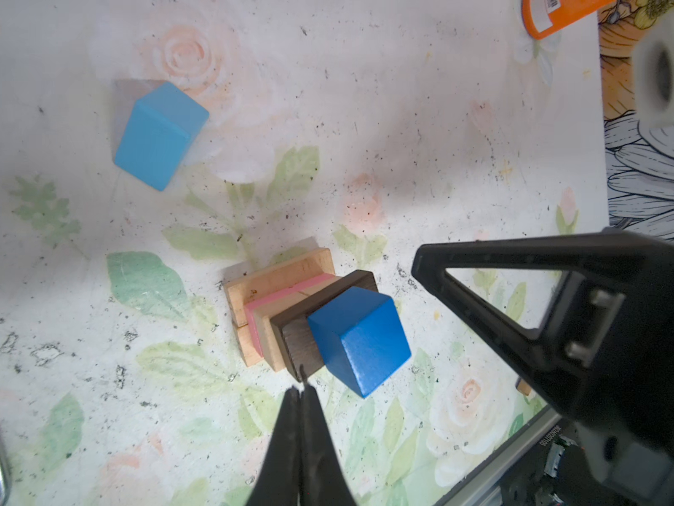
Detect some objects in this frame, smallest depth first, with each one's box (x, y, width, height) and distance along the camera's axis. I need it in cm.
1. blue cube: [308, 287, 103, 111], 11.5 cm
2. dark brown wooden block: [270, 270, 108, 111], 13.5 cm
3. blue cube: [115, 82, 94, 109], 14.3 cm
4. light wooden block: [251, 277, 88, 94], 14.8 cm
5. light wooden block: [224, 248, 111, 80], 17.5 cm
6. light wooden block: [235, 326, 28, 41], 17.7 cm

